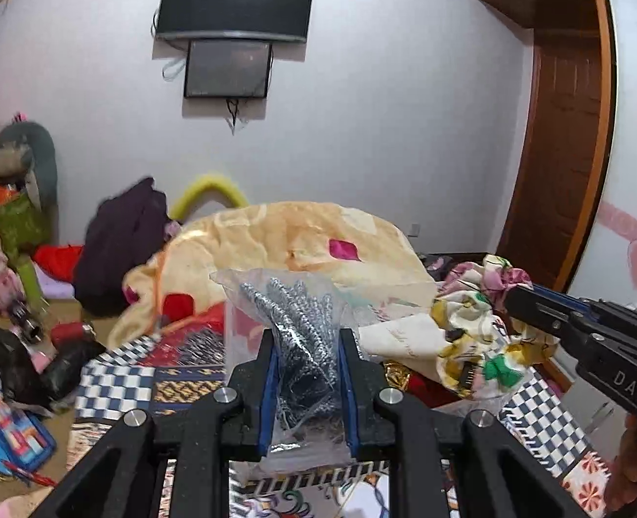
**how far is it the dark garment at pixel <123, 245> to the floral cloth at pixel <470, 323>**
Estimated: 77.9 centimetres.

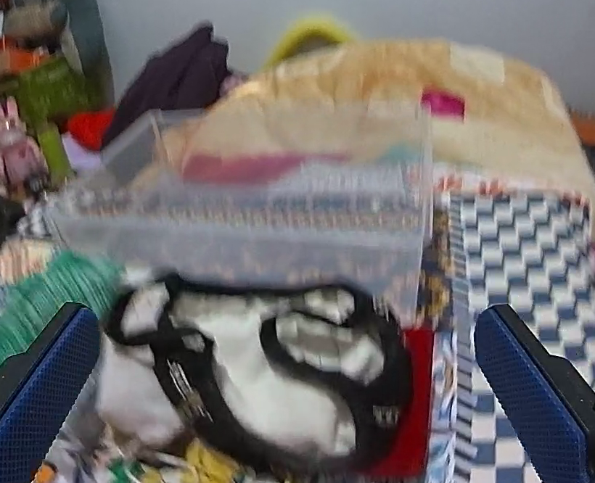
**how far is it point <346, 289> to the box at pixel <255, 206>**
Estimated: 18.2 centimetres.

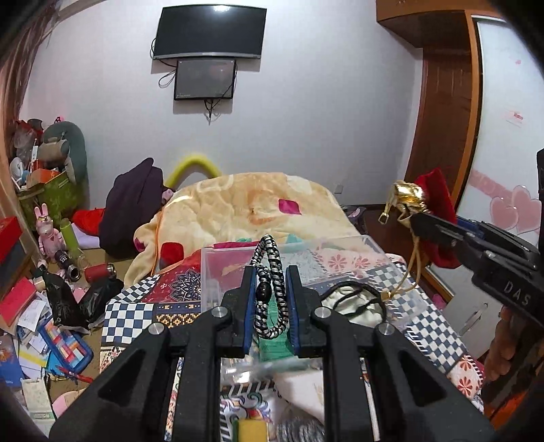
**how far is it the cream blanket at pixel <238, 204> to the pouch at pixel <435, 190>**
Estimated: 67.7 centimetres.

